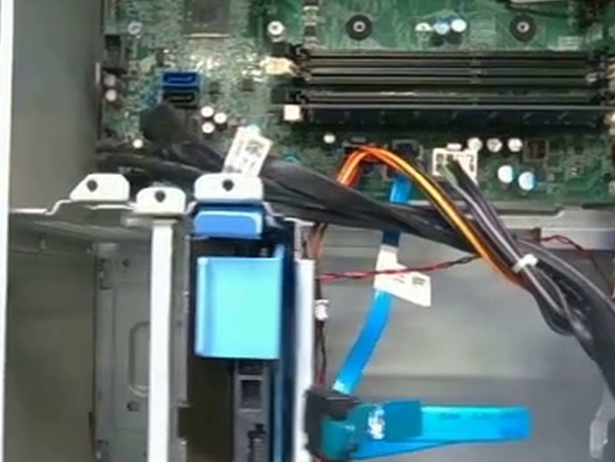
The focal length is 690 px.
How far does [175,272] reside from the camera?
7.36 inches

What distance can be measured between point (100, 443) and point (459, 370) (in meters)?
0.178

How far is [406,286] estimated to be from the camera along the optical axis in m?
0.277

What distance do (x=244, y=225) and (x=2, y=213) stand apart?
0.062 m

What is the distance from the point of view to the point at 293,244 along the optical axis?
19.5 cm

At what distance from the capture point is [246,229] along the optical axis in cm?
17.7

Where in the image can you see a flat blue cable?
(431,421)

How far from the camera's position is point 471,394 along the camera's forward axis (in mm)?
336

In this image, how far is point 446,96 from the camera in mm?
312

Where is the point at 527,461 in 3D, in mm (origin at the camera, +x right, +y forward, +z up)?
(105, 333, -111)

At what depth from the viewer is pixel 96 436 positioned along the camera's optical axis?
324 mm

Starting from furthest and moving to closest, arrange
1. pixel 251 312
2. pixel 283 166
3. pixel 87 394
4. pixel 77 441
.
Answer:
pixel 87 394 > pixel 77 441 > pixel 283 166 > pixel 251 312

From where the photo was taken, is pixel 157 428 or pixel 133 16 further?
pixel 133 16

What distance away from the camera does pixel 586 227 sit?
33.1 centimetres

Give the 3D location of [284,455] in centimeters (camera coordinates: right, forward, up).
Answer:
(-0.6, 18.8, -6.2)

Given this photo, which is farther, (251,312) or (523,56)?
(523,56)

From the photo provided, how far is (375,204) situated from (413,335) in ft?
0.328

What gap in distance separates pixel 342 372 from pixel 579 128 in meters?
0.158
